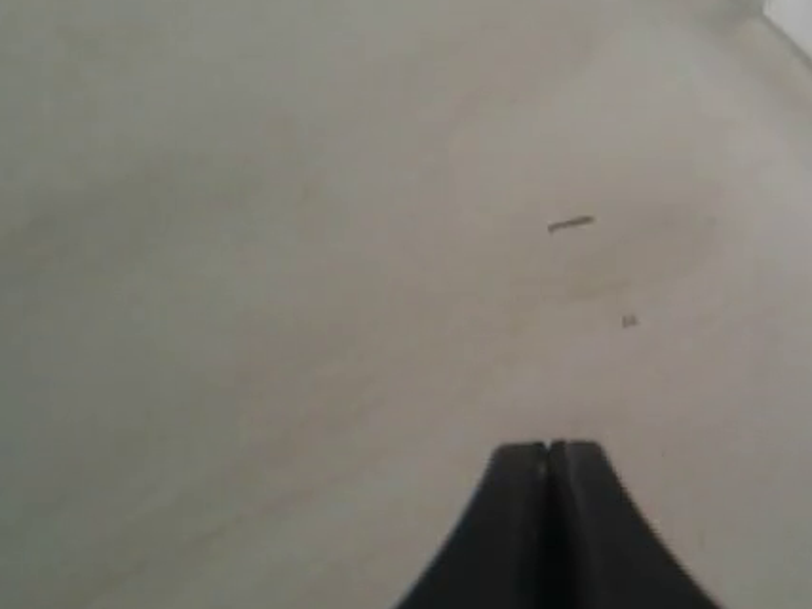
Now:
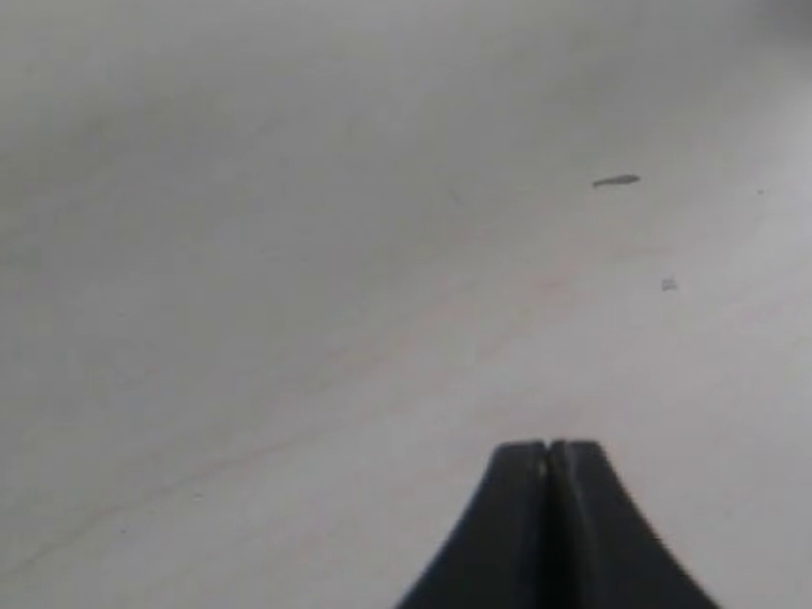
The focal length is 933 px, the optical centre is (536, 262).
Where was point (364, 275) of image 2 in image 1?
[332, 339]
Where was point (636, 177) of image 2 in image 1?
[590, 218]
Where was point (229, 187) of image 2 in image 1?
[198, 267]
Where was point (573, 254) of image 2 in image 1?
[533, 299]
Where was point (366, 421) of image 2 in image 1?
[342, 481]
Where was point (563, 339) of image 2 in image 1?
[529, 384]
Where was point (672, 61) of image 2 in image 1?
[618, 103]
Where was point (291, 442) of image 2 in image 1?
[272, 508]
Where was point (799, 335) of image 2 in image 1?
[759, 358]
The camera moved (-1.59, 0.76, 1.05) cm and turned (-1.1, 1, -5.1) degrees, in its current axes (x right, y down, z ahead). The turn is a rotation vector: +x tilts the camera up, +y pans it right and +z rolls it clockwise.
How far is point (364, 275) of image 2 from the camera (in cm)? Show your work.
In image 1: (332, 339)
Lens distortion: small
Without the rotation = (332, 339) rotated by (1.1, -1, 5.1) degrees = (310, 302)
Disparity in x = 310 - 364 = -54 px
Pixels from centre = 310 - 536 = -226 px
Depth = (focal length × move right - pixels from centre × move ahead) / disparity = (933 × (-1.59) - (-226) × 1.05) / (-54) = (-1483.47 - (-237.3)) / (-54) = -1246.17 / (-54) = 23.1 cm
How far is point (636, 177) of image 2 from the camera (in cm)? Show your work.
In image 1: (590, 218)
Lens distortion: small
Without the rotation = (590, 218) rotated by (1.1, -1, 5.1) degrees = (578, 204)
Disparity in x = 578 - 636 = -58 px
Pixels from centre = 578 - 536 = 42 px
Depth = (focal length × move right - pixels from centre × move ahead) / disparity = (933 × (-1.59) - 42 × 1.05) / (-58) = (-1483.47 - 44.1) / (-58) = -1527.57 / (-58) = 26.3 cm
